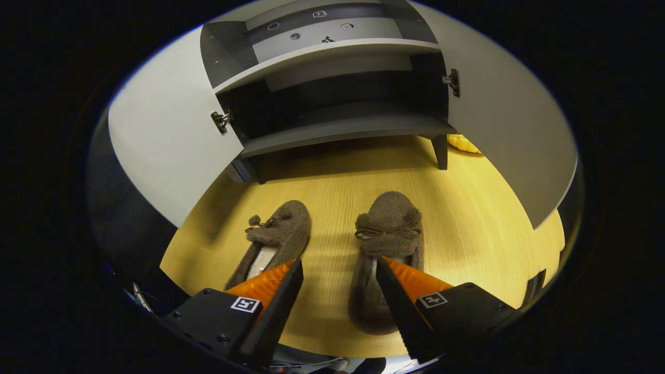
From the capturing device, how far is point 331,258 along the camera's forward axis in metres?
0.237

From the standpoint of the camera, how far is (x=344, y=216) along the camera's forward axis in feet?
0.972

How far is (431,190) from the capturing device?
28.6 cm

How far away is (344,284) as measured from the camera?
0.655 feet

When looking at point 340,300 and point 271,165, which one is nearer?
point 340,300

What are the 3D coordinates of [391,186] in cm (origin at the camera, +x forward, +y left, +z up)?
(32.4, -12.0, 1.2)

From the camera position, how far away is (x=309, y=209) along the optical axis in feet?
1.084

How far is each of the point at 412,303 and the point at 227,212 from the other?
0.464m

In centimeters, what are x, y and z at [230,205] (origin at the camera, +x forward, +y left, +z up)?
(40.5, 29.3, -4.6)

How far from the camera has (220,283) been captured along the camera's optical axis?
0.219 m

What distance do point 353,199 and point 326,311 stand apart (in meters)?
0.234

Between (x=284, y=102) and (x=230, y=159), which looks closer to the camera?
(x=230, y=159)

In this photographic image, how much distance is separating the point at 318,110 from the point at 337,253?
18.60 inches

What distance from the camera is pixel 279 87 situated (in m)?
0.460

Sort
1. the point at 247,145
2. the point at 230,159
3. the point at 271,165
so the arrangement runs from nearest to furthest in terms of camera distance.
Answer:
1. the point at 230,159
2. the point at 247,145
3. the point at 271,165

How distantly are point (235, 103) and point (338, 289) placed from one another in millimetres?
487

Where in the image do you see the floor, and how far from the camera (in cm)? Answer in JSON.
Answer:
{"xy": [467, 229], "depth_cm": 20.2}

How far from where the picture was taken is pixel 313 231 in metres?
0.286
